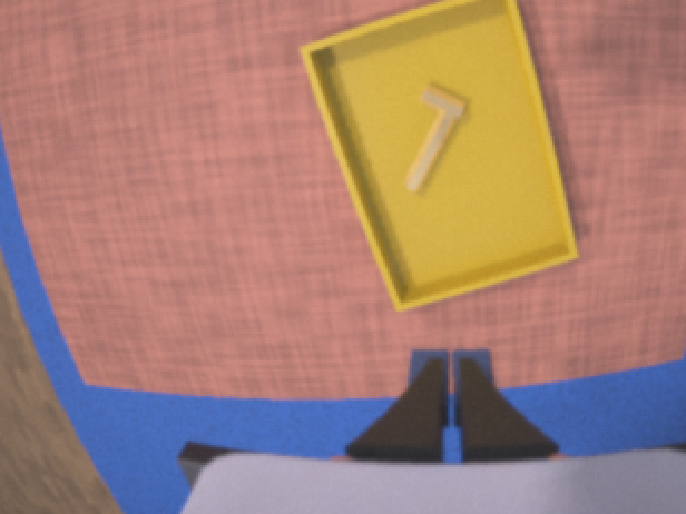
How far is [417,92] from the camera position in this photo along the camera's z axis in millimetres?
211

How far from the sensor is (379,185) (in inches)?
9.16

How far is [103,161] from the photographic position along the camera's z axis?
25.3 centimetres

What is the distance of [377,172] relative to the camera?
0.230 meters

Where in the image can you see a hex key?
(435,136)

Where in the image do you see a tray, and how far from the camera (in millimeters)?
(475, 170), 223 millimeters

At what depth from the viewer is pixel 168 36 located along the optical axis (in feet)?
0.718

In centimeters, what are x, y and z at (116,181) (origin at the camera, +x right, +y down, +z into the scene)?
(-12.6, -3.6, 25.7)

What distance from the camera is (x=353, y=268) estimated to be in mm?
257

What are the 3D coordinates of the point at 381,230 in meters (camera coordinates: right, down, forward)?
(0.019, -0.013, 0.243)

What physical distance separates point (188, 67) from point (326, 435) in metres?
0.232

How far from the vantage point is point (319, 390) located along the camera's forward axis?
298mm

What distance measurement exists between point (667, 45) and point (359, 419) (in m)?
0.275

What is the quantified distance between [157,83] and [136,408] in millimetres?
226

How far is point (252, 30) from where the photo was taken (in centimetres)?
21.2
